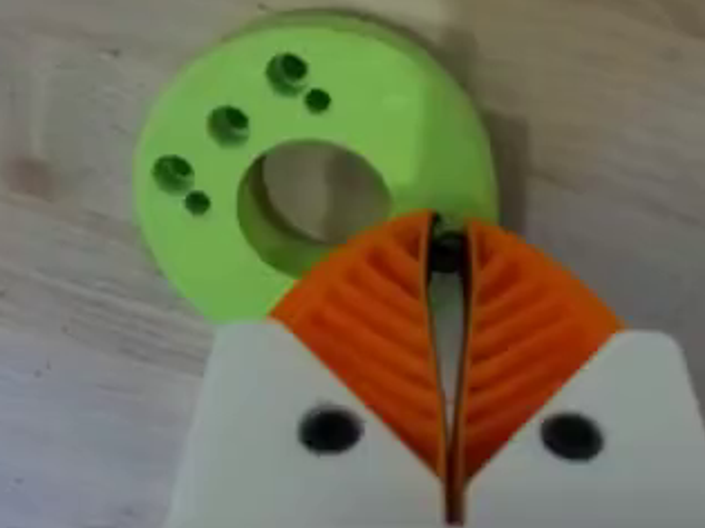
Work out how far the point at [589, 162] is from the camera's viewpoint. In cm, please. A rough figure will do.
21 cm
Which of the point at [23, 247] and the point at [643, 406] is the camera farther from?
the point at [23, 247]
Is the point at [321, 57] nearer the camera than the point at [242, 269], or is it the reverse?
the point at [321, 57]
